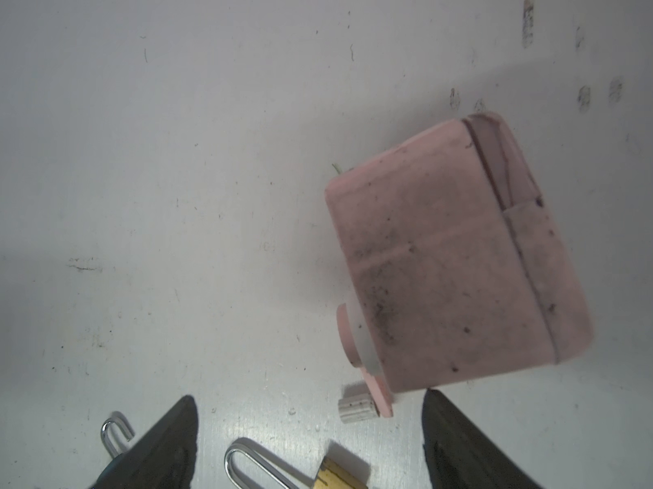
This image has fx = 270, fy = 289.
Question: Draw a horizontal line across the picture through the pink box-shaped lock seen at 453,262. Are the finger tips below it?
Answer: Yes.

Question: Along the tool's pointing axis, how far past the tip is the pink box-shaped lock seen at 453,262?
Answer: The forward distance from the fingertips along the approach axis to the pink box-shaped lock seen at 453,262 is 0.4 in.

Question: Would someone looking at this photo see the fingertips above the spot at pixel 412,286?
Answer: No.

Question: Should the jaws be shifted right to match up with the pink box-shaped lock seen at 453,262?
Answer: Yes

